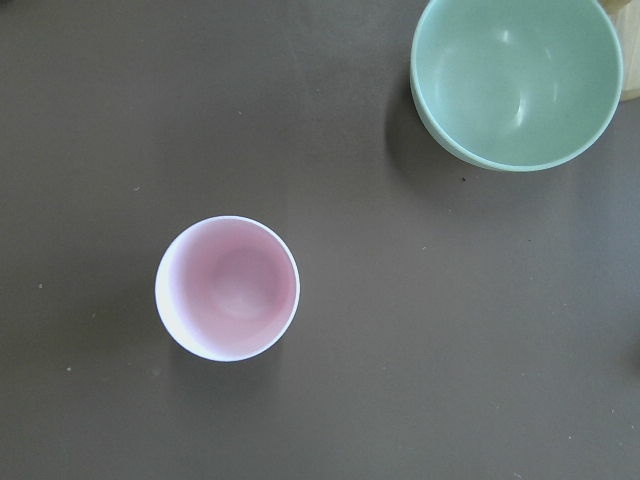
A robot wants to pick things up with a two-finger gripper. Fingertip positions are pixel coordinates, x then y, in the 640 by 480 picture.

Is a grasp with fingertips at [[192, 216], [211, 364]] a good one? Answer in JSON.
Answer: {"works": true}

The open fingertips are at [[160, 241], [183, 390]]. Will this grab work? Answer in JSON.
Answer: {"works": false, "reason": "slips"}

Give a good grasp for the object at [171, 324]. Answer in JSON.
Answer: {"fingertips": [[198, 219], [262, 356]]}

